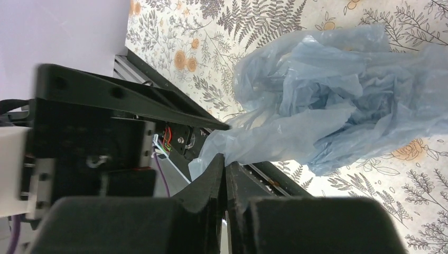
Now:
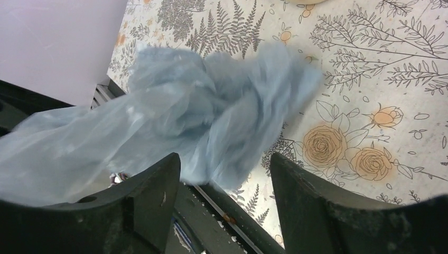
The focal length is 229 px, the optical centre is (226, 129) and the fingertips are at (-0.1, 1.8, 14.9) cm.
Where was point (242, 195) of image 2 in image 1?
[288, 166]
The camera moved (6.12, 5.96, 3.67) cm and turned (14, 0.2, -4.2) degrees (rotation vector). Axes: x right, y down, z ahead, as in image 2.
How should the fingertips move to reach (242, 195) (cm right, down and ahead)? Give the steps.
Same point in image 1: (288, 166)
Lens distortion: small
Corrected for the turn = (288, 166) rotated by (-14, -0.2, 4.2) degrees = (287, 232)
Parallax in x = 287 - 242 = 45 px
Pixels from centre = 287 - 226 = 61 px
Depth = (focal length · move right - pixels from centre · move ahead) / parallax = (229 · 6.12 - 61 · 3.67) / 45 = (1401.48 - 223.87) / 45 = 1177.61 / 45 = 26.2 cm
Right of the camera = (x - centre x) · depth / focal length = (242 - 226) · 26.2 / 229 = 1.8 cm
Down from the camera = (y - centre y) · depth / focal length = (195 - 129) · 26.2 / 229 = 7.6 cm
From the fingertips = (right, down, depth) - fingertips = (1.8, 7.6, 26.2) - (-0.1, 1.8, 14.9) = (1.9, 5.8, 11.3) cm
If I closed now, would that point be between the fingertips? no
